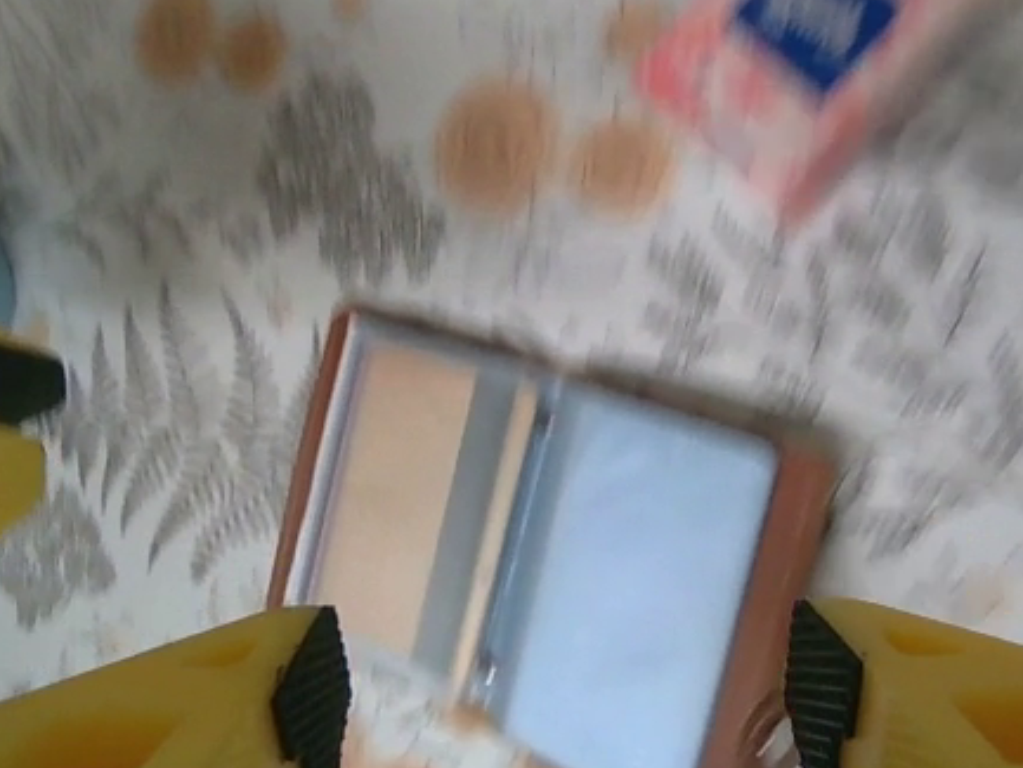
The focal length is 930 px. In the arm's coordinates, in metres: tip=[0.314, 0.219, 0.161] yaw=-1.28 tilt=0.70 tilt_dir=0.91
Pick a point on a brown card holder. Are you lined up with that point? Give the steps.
Brown card holder: at (747, 743)
Going straight down, the gripper lands at: (823, 499)
Gap right in the image ≈ -0.020 m
Gap up in the image ≈ -0.057 m
Image right, in the arm's axes = (cos(yaw), sin(yaw)) = (cos(-1.28), sin(-1.28)) = (0.287, -0.958)
Image up, in the arm's axes = (-sin(yaw), cos(yaw)) = (0.958, 0.287)
Move = gap right × image right + gap up × image up = -0.020 × (0.287, -0.958) + (-0.057) × (0.958, 0.287) = (-0.060, 0.003) m
New position = tip + move = (0.314, 0.219) + (-0.060, 0.003) = (0.254, 0.222) m
Distance to move = √((-0.060)² + 0.003²) = 0.060 m
Lined up (within 0.02 m)? 0.060 ≥ 0.02, so no
